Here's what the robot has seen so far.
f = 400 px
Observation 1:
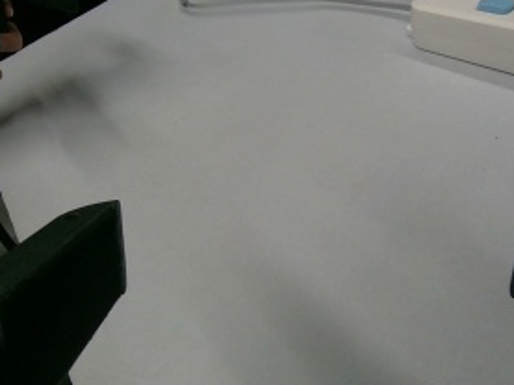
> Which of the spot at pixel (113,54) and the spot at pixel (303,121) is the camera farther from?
the spot at pixel (113,54)
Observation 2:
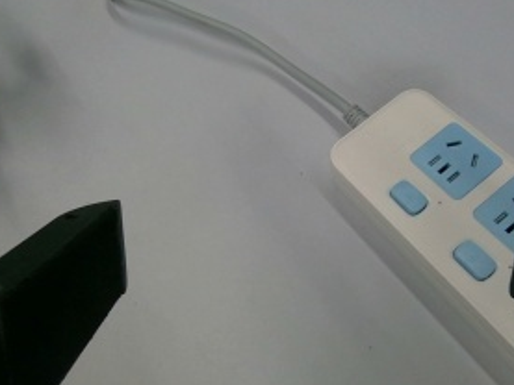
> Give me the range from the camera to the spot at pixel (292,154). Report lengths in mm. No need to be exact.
around 258 millimeters
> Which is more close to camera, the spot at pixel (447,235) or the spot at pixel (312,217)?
the spot at pixel (447,235)
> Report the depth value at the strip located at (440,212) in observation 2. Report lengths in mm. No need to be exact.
around 195 millimeters
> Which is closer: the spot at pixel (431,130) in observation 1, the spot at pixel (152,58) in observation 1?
the spot at pixel (431,130) in observation 1
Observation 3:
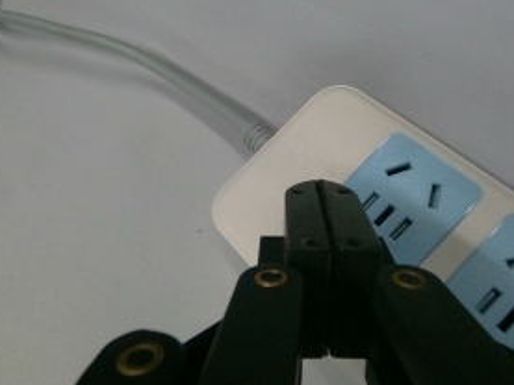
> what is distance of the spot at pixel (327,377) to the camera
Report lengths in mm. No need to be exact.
around 136 millimeters
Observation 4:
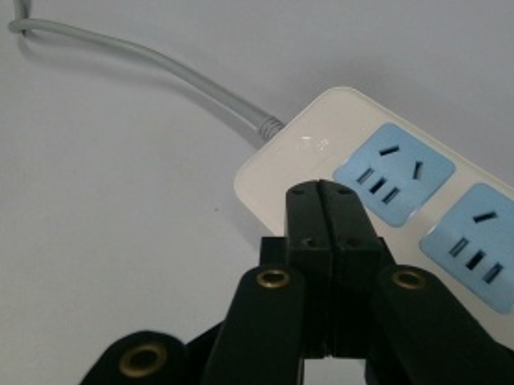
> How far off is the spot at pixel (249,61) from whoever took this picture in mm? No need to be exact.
around 241 millimeters
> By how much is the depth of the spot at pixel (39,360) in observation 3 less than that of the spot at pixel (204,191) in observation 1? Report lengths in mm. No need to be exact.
55 millimeters
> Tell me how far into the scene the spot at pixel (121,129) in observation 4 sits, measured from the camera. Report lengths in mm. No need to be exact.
around 248 millimeters
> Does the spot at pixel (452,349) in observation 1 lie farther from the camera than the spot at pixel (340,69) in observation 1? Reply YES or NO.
NO
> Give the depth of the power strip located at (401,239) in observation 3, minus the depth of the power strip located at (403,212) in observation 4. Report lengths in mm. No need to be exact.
-26 millimeters
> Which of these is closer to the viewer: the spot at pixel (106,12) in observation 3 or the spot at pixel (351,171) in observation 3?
the spot at pixel (351,171) in observation 3
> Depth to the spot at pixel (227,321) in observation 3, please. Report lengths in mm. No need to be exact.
around 61 millimeters
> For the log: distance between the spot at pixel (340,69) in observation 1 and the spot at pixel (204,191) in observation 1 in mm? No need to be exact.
around 124 millimeters
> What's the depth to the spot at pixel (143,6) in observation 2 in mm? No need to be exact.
around 351 millimeters
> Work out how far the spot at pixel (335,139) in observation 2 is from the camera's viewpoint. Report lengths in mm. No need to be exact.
around 255 millimeters
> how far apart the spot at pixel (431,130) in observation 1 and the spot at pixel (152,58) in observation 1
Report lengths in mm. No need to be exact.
around 267 millimeters
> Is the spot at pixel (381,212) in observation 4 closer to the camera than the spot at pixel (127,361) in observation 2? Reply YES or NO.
YES
